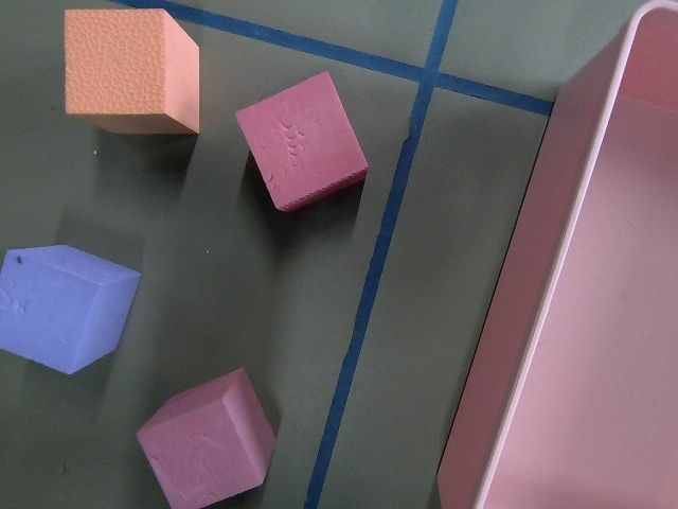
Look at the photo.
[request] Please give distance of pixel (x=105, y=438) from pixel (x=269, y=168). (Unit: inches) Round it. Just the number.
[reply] 9
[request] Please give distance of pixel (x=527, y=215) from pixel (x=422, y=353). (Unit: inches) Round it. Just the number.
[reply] 5
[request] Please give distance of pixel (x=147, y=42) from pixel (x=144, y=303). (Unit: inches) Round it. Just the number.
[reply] 7
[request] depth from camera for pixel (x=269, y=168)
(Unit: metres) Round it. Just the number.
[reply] 0.29
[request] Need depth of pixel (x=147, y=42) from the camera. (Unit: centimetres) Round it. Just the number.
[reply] 28
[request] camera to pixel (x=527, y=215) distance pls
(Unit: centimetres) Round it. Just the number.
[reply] 32
